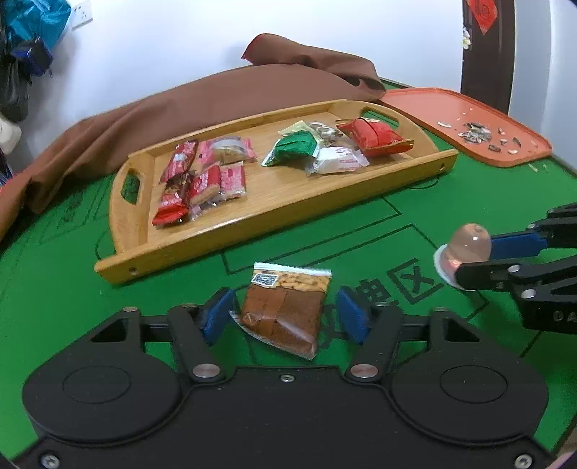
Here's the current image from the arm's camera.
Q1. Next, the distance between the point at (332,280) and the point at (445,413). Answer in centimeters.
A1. 14.4 centimeters.

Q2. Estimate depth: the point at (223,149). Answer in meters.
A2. 0.296 meters.

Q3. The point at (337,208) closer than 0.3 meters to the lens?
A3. Yes.

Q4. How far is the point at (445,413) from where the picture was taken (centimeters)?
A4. 3.9 centimeters.

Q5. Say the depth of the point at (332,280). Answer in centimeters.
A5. 18.3 centimeters.

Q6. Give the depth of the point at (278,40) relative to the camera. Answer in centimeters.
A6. 57.6 centimeters.

